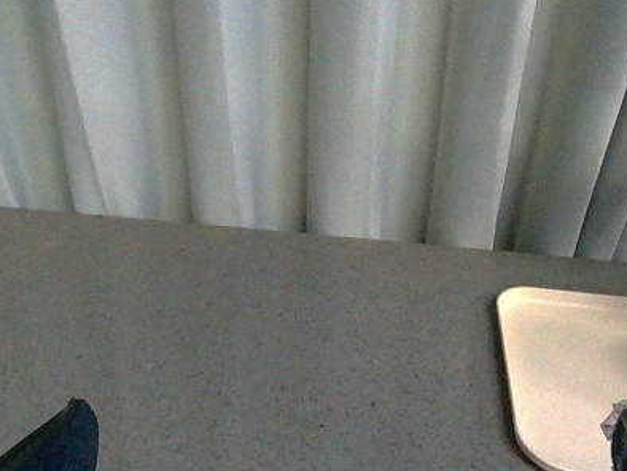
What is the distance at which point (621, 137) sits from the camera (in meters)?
0.60

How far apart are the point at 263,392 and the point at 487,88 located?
13.52 inches

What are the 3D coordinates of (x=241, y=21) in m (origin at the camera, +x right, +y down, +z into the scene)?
(-0.068, -0.198, 0.607)

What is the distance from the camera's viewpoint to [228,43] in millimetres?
604

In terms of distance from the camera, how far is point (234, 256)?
2.160ft

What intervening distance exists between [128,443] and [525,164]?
18.99 inches

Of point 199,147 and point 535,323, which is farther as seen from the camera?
point 199,147

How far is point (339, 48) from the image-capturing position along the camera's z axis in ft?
1.97

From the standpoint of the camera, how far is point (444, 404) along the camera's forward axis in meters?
0.46

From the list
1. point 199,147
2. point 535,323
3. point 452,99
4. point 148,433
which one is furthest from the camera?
point 199,147

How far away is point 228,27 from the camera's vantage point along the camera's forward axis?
597 millimetres

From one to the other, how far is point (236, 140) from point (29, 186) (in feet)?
0.88

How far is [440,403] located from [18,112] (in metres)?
0.53

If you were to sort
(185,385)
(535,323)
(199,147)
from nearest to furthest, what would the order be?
(185,385) → (535,323) → (199,147)

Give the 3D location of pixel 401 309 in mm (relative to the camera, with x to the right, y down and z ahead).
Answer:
(79, 67, 574)

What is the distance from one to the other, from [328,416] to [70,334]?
23.4 centimetres

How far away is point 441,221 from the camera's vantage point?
0.69 m

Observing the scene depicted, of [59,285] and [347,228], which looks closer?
[59,285]

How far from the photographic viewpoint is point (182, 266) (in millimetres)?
636

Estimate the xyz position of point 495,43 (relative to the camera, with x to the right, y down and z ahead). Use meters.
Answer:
(0.158, -0.166, 0.573)

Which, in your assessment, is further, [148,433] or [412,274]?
[412,274]

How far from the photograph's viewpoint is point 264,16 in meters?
0.62
